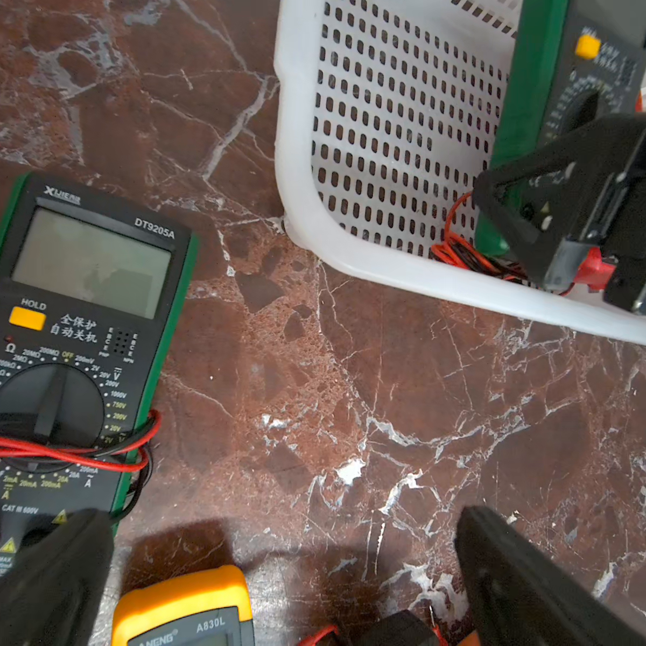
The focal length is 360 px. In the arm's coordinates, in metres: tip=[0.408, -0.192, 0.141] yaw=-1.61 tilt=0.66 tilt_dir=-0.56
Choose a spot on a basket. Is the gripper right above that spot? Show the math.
Basket: at (383, 140)
Where the gripper would land: (205, 432)
Offset right in the image: about 0.122 m
Offset up in the image: about 0.185 m
Image right, in the arm's axes = (cos(yaw), sin(yaw)) = (cos(-1.61), sin(-1.61)) = (-0.039, -0.999)
Image up, in the arm's axes = (-sin(yaw), cos(yaw)) = (0.999, -0.039)
Move = offset right * image right + offset up * image up = 0.122 * (-0.039, -0.999) + 0.185 * (0.999, -0.039) = (0.180, -0.129) m
Target = tip + move = (0.408, -0.192) + (0.180, -0.129) = (0.588, -0.321) m
Distance to move = sqrt(0.180^2 + (-0.129)^2) = 0.221 m
Lined up (within 0.02 m)? 0.221 >= 0.02, so no
